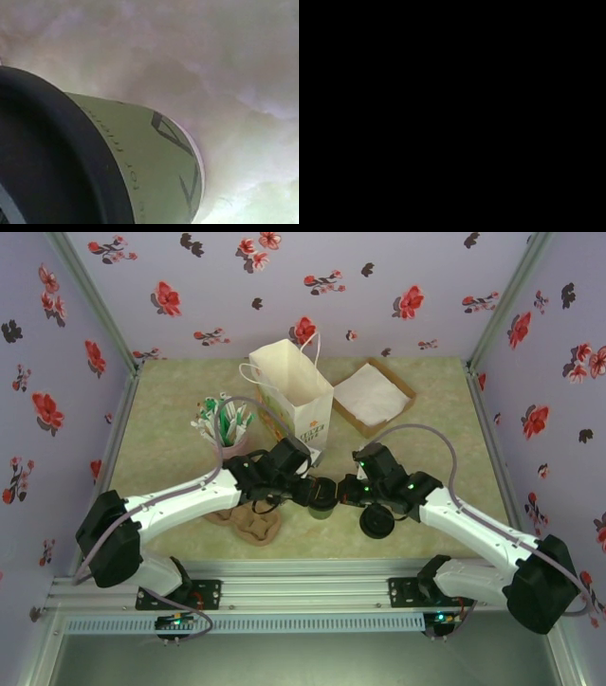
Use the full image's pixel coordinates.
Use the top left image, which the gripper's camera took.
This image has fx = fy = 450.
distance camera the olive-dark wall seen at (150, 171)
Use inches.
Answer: 5.0in
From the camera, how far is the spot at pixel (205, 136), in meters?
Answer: 0.201m
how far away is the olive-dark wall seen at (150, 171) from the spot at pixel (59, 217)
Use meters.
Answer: 0.041m
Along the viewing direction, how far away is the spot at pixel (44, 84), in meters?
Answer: 0.106m
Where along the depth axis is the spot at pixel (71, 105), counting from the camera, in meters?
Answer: 0.104m
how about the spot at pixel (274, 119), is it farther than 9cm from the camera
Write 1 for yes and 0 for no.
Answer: 1
